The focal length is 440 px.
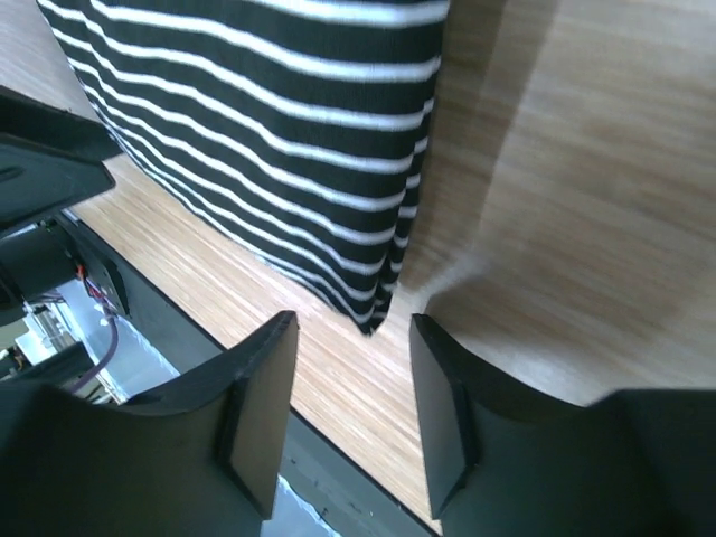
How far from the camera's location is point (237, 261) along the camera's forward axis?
0.227 meters

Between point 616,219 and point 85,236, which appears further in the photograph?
point 85,236

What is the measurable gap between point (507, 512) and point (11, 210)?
0.242m

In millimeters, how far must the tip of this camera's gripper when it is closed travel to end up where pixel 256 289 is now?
94

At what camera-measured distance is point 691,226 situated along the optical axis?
83mm

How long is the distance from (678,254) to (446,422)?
0.058m

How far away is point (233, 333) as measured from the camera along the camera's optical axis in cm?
28.3

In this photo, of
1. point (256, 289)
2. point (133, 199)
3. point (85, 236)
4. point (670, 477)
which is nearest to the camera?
point (670, 477)

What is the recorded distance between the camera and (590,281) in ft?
0.338

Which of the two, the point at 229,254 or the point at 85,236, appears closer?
the point at 229,254

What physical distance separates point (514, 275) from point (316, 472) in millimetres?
238

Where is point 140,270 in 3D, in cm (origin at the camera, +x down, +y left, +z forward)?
(0.2, 18.1, 36.0)

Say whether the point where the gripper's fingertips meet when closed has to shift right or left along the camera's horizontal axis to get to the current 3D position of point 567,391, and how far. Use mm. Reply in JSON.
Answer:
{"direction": "right", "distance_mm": 62}

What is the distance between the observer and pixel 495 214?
111 mm

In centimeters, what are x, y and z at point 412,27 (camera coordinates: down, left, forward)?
(-4.6, -1.0, 8.4)

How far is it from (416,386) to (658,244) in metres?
0.077

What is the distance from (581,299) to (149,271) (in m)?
0.323

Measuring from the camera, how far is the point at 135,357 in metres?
0.538

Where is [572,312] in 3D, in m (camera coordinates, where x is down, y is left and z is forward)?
(0.011, -0.054, 0.110)

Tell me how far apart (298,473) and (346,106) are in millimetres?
296

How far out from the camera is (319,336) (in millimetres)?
207

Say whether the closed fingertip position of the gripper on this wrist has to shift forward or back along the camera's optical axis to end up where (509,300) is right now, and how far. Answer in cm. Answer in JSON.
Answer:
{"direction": "back", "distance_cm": 2.8}

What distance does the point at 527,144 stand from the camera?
97 mm

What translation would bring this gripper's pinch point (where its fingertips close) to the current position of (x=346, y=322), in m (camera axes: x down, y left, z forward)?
(0.005, 0.003, 0.036)

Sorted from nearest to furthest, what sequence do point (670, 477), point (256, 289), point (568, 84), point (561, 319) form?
point (670, 477), point (568, 84), point (561, 319), point (256, 289)

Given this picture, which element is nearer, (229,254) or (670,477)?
(670,477)

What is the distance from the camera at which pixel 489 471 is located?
0.063 metres
